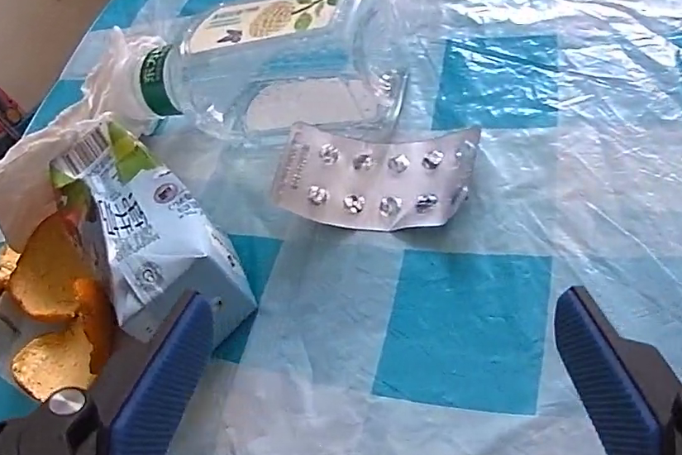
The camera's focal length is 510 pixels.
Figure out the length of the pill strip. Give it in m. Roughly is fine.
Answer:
0.08
